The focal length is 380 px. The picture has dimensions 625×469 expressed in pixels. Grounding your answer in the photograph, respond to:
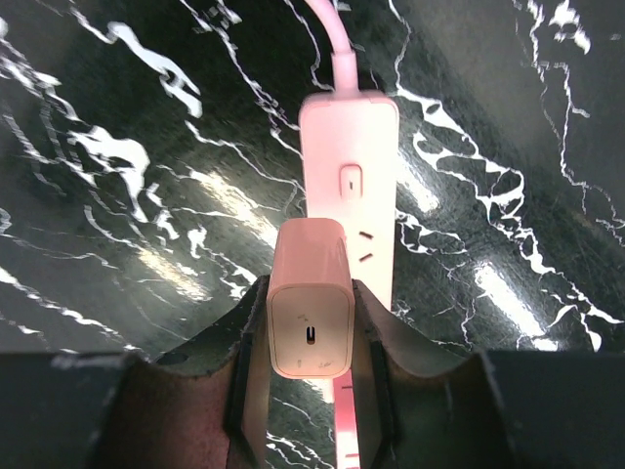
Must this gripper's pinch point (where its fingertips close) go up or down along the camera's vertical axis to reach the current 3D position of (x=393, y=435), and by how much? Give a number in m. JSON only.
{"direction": "down", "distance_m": 0.018}

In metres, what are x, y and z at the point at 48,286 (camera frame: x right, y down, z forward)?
(-0.177, 0.032, 0.250)

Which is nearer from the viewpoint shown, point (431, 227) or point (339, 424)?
point (339, 424)

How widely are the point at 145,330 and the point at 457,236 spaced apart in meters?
0.22

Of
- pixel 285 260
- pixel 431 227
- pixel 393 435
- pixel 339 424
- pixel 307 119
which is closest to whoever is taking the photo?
pixel 393 435

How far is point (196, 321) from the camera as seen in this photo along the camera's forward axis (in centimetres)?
26.5

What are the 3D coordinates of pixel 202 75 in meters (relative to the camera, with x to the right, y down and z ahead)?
(-0.055, -0.079, 0.184)

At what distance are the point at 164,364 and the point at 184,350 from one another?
1.2 centimetres

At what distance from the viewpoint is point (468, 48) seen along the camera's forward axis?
0.18m

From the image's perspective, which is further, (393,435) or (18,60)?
(18,60)

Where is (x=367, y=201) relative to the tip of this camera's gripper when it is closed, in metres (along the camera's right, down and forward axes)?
(0.027, -0.037, 0.037)

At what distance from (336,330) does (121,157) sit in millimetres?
156

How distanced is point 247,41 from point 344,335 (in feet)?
0.46

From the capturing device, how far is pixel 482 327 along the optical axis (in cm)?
26.6

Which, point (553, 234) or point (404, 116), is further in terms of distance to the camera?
point (553, 234)

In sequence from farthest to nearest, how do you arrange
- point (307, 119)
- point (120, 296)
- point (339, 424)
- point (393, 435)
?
point (120, 296)
point (339, 424)
point (307, 119)
point (393, 435)

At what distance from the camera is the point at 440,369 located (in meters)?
0.06

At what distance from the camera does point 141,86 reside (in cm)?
18.6

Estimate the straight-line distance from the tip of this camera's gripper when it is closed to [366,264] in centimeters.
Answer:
6.4

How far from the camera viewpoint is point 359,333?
0.11 meters

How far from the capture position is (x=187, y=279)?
0.25 meters

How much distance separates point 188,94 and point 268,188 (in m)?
0.06

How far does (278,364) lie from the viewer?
12.9cm

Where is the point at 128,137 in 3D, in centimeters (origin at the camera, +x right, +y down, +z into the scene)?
(-9.8, -5.3, 19.9)

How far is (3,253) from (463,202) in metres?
0.28

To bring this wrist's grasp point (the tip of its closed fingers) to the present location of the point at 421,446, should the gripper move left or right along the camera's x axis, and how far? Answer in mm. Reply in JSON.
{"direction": "right", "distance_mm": 19}

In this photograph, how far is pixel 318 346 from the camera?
126 mm
